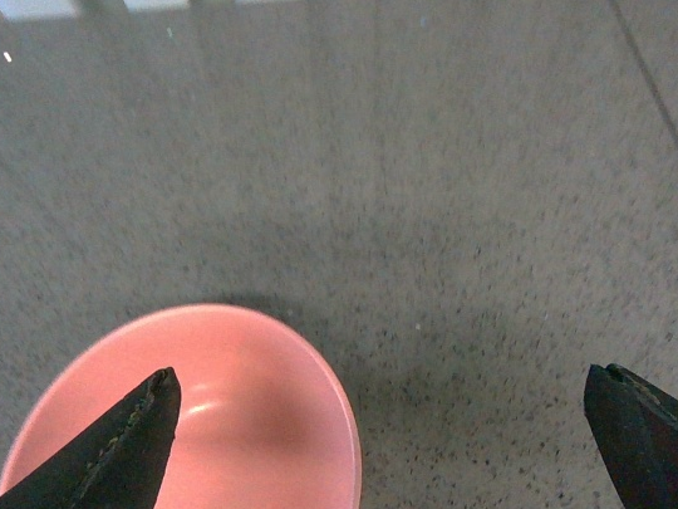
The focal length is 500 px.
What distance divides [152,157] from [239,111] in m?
0.072

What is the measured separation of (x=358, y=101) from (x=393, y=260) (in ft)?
0.456

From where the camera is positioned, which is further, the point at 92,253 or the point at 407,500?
the point at 92,253

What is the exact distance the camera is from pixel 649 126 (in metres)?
0.324

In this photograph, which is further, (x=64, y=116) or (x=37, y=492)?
(x=64, y=116)

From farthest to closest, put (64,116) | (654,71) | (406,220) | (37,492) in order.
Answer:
(64,116)
(654,71)
(406,220)
(37,492)

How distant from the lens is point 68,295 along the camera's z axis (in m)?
0.297

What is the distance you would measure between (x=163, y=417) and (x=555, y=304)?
226 millimetres

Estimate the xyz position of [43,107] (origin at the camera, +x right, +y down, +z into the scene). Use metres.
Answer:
(-0.242, -0.120, 0.402)

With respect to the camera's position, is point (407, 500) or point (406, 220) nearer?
point (407, 500)

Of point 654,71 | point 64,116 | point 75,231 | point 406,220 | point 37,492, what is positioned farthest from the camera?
point 64,116

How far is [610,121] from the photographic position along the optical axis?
330 millimetres

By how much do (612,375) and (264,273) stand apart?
0.220 m

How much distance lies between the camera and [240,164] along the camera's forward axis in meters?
0.343

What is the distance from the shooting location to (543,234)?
0.288 meters

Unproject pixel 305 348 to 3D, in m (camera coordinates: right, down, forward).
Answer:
(-0.013, 0.038, 0.201)

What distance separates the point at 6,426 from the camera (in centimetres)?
25.3

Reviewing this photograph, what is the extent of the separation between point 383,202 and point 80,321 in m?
0.193

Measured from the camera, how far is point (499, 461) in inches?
8.76

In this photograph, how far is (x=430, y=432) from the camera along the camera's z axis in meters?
0.232

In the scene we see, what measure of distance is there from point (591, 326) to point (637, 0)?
0.291 meters

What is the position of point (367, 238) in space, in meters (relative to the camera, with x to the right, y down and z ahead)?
(0.017, -0.010, 0.298)

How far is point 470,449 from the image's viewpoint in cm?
22.7
